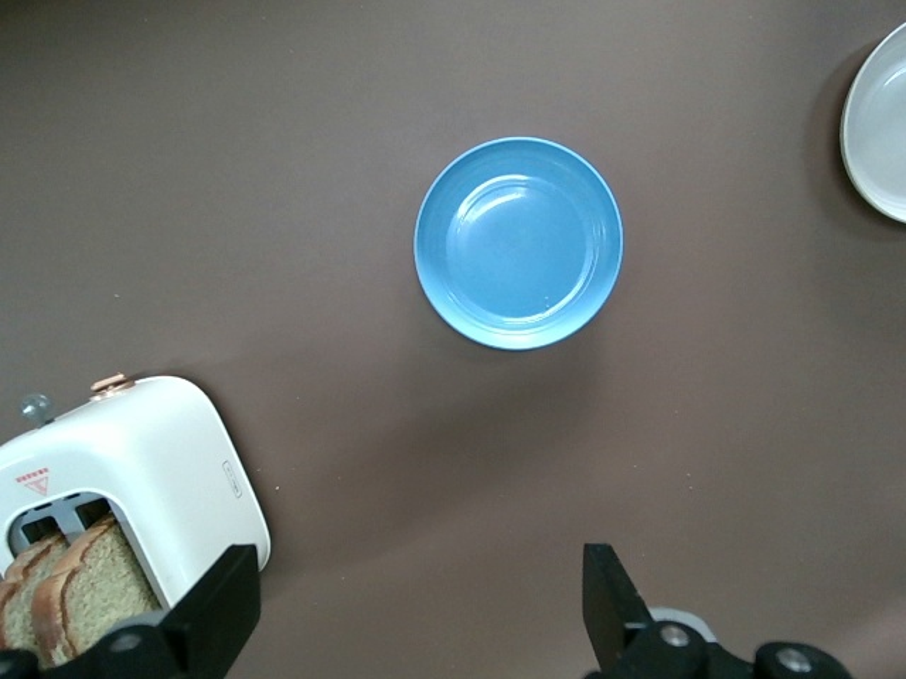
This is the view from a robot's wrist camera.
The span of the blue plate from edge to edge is 19.8 centimetres.
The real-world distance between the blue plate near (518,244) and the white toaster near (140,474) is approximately 37.8 centimetres.
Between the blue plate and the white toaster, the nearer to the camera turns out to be the white toaster.
